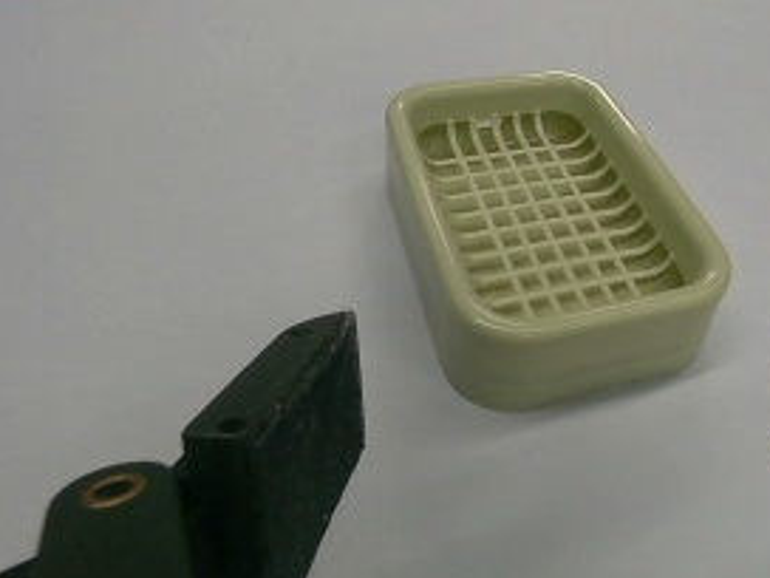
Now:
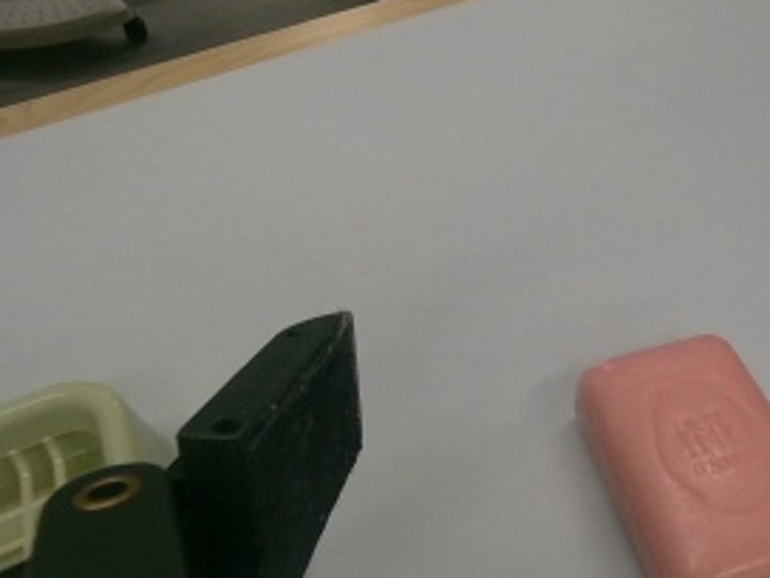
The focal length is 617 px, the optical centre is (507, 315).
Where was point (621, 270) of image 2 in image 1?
out of view
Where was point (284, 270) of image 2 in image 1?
[647, 69]
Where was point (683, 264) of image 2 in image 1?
out of view
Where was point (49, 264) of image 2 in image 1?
[455, 34]
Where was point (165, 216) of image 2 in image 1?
[537, 20]
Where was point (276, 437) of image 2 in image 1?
on the gripper
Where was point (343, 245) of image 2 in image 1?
[690, 62]
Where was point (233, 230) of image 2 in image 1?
[596, 38]
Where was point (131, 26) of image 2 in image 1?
out of view
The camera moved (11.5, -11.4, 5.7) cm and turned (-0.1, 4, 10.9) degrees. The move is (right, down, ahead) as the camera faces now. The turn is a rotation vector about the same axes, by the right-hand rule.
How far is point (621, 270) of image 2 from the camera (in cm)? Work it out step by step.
Same point in image 1: out of view, so can't triangulate
Depth by eye ≈ 25.4 cm
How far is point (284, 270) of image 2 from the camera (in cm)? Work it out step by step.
Same point in image 1: (647, 69)
Lens distortion: small
With the camera's turn undone = (647, 69) rotated by (0.1, -4, -10.9) degrees = (554, 53)
Disparity in x = 554 - 284 = 270 px
Pixels from centre = 554 - 507 = 47 px
Depth = (focal length · move right - pixels from centre · move ahead) / disparity = (617 · 11.5 - 47 · 5.7) / 270 = (7095.5 - 267.9) / 270 = 6827.6 / 270 = 25.3 cm
